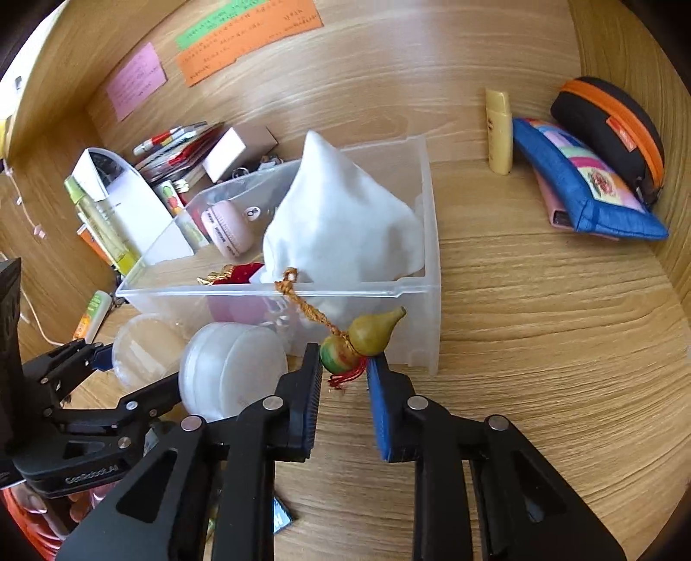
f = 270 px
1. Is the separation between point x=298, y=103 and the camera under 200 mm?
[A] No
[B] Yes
A
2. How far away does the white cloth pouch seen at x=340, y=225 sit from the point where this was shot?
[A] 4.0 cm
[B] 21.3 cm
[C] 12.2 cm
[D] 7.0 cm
C
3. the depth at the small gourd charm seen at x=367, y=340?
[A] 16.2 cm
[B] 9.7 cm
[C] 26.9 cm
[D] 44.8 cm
B
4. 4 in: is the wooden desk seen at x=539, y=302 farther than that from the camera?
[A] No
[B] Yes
B
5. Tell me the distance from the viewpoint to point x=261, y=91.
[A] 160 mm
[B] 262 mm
B
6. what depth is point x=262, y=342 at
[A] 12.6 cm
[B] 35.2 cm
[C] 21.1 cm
A
